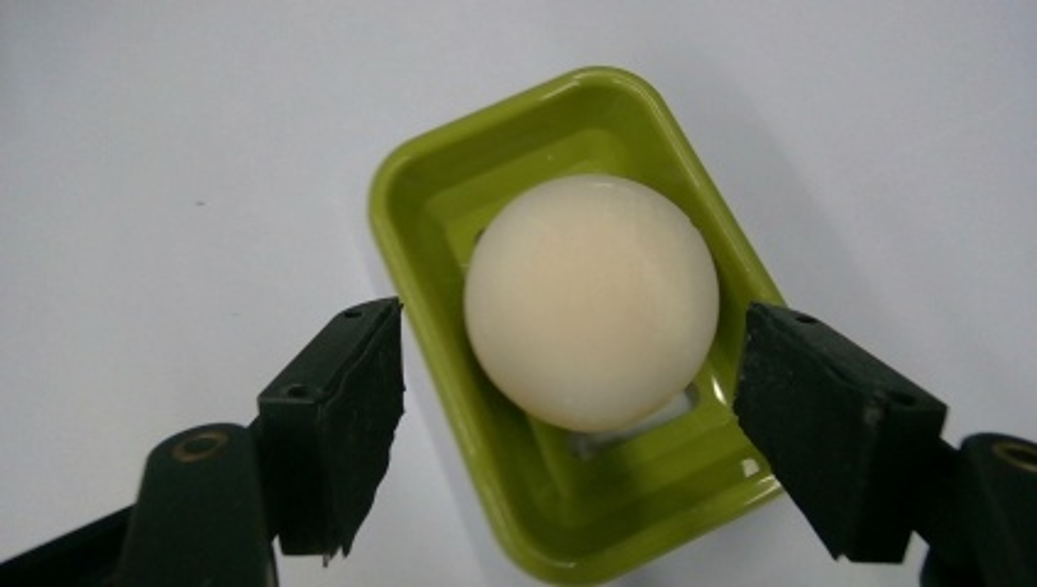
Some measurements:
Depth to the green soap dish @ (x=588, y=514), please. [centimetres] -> 14.8 centimetres
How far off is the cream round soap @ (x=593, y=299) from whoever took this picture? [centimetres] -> 12.7 centimetres
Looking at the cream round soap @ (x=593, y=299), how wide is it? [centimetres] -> 6.4 centimetres
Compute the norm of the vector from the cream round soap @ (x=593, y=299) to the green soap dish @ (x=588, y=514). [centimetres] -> 6.4 centimetres
